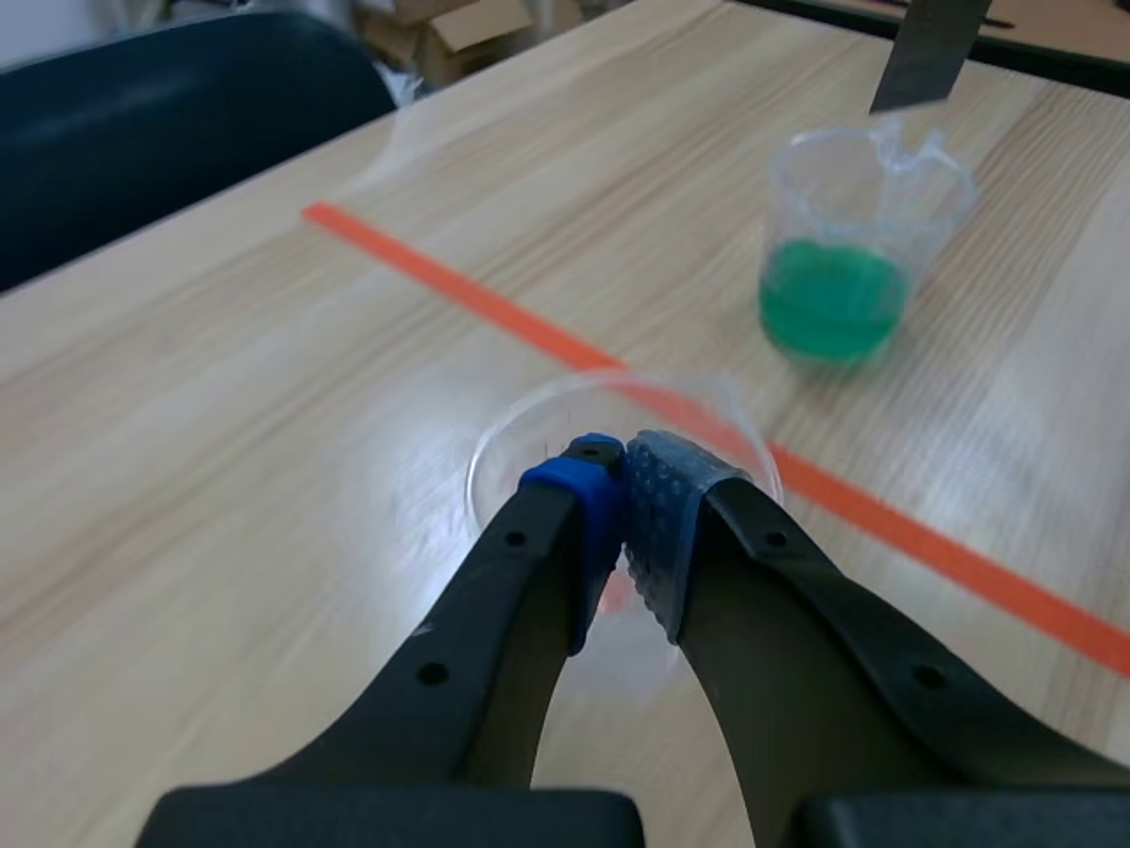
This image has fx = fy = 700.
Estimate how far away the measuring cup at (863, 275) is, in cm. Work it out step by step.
True span ≈ 12.2 cm
Edge pixels: (855, 359), (880, 124)
Apparent span = √((880 - 855)² + (359 - 124)²) = 236 px
Depth = focal length × true span / apparent span = 700 × 12.2 / 236 = 36.2 cm
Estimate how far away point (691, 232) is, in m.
0.451
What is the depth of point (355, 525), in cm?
30.3
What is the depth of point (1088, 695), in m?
0.253
